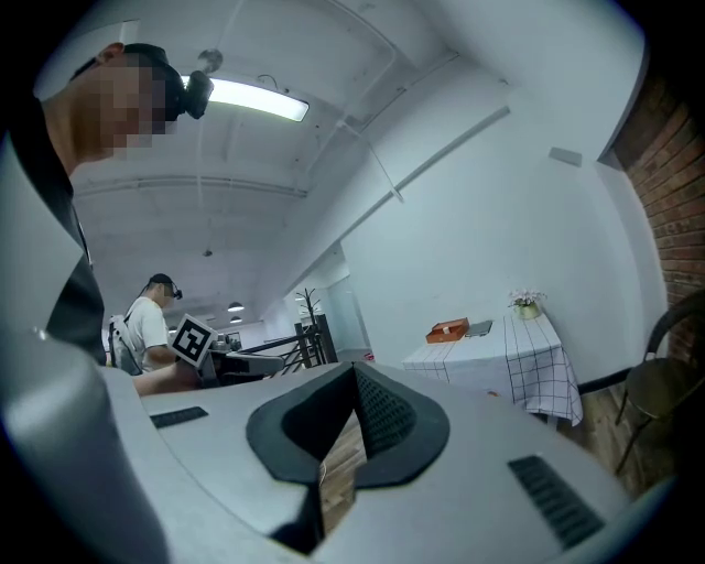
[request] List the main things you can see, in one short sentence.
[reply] I can see two people, a black-and-white square marker, a table with a checked cloth, an orange-brown box, a potted flower, a dark chair, a coat stand, a brick wall and a ceiling light.
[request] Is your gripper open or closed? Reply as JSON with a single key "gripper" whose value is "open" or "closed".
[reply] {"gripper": "open"}
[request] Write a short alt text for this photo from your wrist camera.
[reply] A fisheye view past a gripper into a white-walled room with two people wearing headgear and a cloth-covered table.
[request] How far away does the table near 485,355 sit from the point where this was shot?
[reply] roughly 60 centimetres
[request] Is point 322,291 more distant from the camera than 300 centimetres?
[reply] yep
